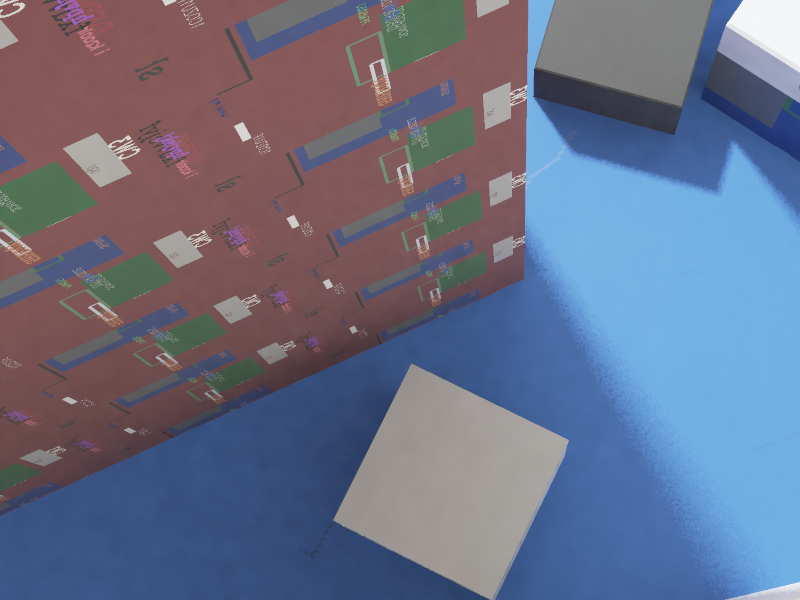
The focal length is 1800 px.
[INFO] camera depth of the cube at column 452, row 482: 378 mm.
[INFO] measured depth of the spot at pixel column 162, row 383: 358 mm.
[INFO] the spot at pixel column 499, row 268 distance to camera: 396 mm.
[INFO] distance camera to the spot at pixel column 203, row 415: 410 mm.
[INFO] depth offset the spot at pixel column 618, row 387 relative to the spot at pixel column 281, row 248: 118 mm.
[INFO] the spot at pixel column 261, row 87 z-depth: 221 mm.
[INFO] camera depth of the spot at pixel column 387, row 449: 380 mm.
